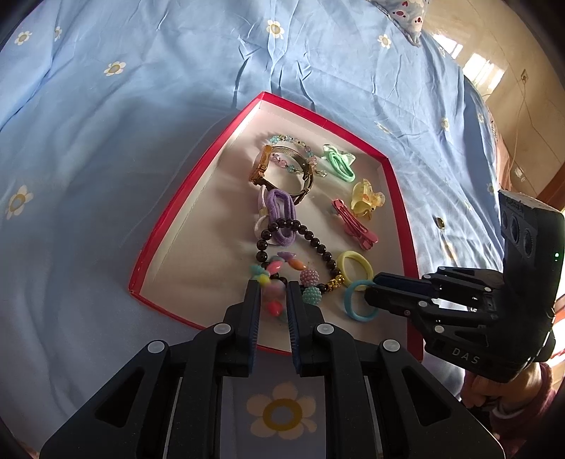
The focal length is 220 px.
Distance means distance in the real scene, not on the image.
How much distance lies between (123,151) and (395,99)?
2.019 feet

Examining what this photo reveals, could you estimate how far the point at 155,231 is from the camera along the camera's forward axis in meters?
0.106

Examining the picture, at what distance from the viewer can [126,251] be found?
124mm

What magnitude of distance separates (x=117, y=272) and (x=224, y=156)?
13.7 cm

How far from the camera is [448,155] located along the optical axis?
0.503m

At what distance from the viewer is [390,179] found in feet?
0.875

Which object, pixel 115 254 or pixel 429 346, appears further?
pixel 115 254

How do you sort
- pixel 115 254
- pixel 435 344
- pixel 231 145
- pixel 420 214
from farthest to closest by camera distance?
pixel 420 214, pixel 231 145, pixel 115 254, pixel 435 344

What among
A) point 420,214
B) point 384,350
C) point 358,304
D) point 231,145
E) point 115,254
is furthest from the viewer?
point 420,214

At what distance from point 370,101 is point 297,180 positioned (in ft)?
1.334

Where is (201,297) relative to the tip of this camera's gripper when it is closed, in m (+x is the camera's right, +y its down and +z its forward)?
(-0.043, 0.005, -0.006)

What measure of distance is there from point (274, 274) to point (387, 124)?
493mm

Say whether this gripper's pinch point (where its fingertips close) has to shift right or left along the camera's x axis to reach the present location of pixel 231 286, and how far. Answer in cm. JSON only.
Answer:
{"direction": "left", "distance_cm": 2.6}

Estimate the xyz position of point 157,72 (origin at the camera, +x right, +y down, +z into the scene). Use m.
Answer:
(-0.206, -0.288, 0.272)

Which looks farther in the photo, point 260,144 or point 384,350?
point 260,144

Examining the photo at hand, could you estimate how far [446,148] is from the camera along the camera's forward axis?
497 mm

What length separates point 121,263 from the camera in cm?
12.0

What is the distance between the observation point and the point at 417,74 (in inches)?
16.02

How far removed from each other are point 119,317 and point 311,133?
30.2 cm

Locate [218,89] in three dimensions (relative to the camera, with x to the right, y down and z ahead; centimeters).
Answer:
(-9.2, -24.4, 30.7)

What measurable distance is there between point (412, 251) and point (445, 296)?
0.061 meters

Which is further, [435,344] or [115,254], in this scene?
[115,254]

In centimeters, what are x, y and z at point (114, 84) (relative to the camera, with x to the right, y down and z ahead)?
(-26.4, -24.7, 22.7)

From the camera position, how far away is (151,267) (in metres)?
0.111

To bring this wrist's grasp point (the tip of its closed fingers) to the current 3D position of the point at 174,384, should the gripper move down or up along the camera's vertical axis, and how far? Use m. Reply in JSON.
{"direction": "down", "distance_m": 0.021}

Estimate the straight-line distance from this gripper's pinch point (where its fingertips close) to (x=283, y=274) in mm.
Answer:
21

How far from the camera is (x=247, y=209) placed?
0.171 metres
